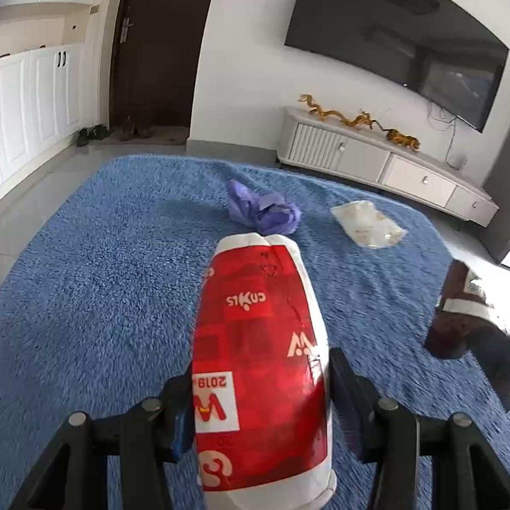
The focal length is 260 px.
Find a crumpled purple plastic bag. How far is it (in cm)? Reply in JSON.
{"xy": [263, 210], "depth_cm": 27.2}
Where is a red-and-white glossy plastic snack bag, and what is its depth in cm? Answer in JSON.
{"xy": [261, 373], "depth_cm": 8.4}
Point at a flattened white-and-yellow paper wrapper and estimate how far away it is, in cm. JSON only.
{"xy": [368, 223], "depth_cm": 31.0}
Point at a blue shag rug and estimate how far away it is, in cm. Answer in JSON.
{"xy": [102, 296], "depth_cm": 19.0}
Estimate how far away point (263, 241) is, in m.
0.124
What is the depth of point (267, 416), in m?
0.076
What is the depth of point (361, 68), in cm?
112.7
